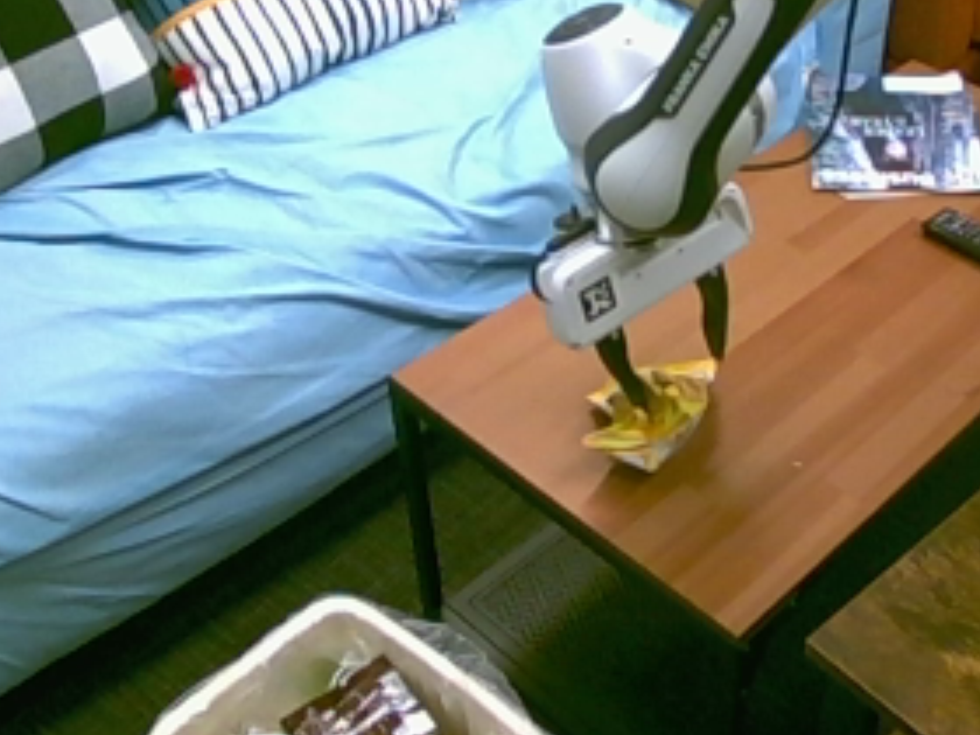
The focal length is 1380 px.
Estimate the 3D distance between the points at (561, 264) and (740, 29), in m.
0.30
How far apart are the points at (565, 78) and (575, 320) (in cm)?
20.1
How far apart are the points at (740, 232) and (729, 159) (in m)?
0.22
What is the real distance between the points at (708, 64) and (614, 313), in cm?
30.3
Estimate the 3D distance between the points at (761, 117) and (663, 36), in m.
0.10
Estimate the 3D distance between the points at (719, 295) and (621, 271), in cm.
11.8
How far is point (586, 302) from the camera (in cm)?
111.8
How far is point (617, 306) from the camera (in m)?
1.14
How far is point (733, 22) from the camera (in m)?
0.88
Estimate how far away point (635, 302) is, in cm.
114.8
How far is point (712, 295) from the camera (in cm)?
120.8
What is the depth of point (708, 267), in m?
1.20
